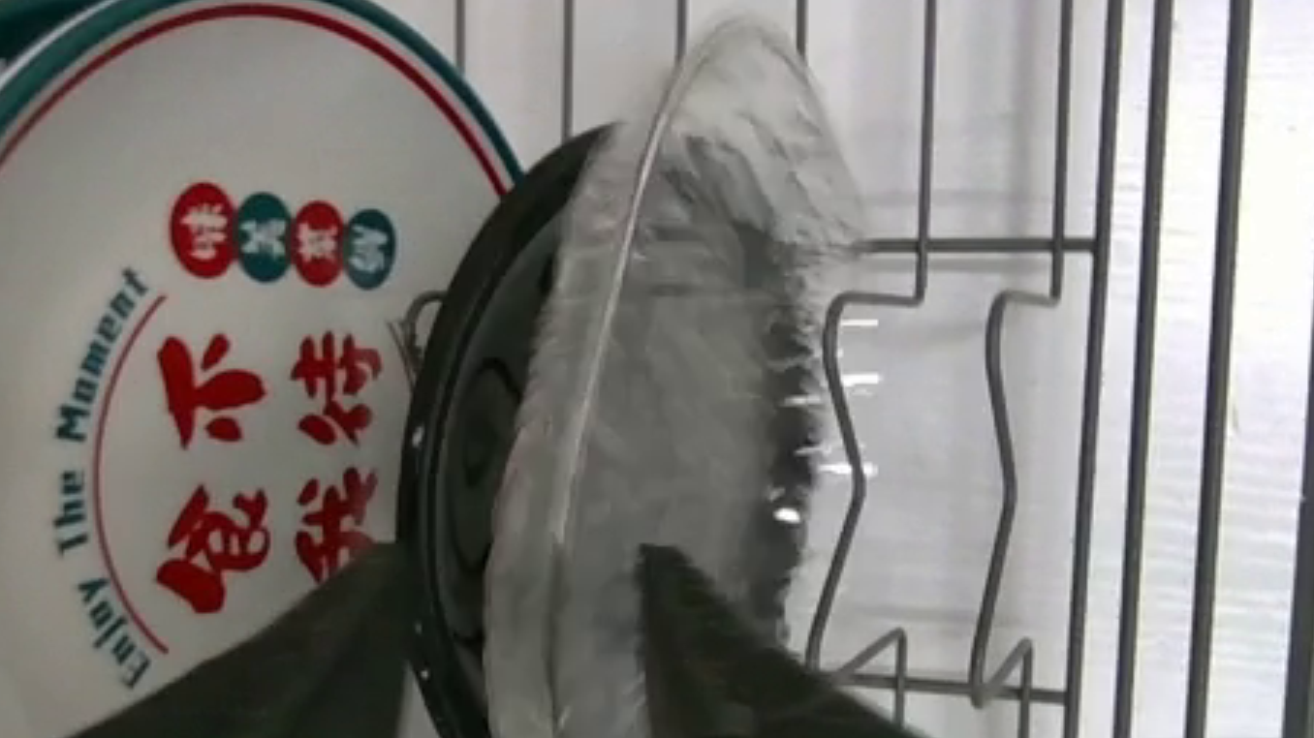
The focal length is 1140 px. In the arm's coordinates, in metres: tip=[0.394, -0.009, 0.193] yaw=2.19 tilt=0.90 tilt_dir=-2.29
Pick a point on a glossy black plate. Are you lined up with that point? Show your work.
Glossy black plate: pixel (469, 428)
Going straight down, the gripper lands at: (585, 539)
Gap right in the image ≈ -0.023 m
Gap up in the image ≈ 0.018 m
Image right, in the arm's axes = (cos(yaw), sin(yaw)) = (cos(2.19), sin(2.19)) = (-0.580, 0.814)
Image up, in the arm's axes = (-sin(yaw), cos(yaw)) = (-0.814, -0.580)
Move = gap right × image right + gap up × image up = -0.023 × (-0.580, 0.814) + 0.018 × (-0.814, -0.580) = (-0.001, -0.029) m
Target = tip + move = (0.394, -0.009) + (-0.001, -0.029) = (0.393, -0.038) m
Distance to move = √((-0.001)² + (-0.029)²) = 0.029 m
Lined up (within 0.02 m)? 0.029 ≥ 0.02, so no
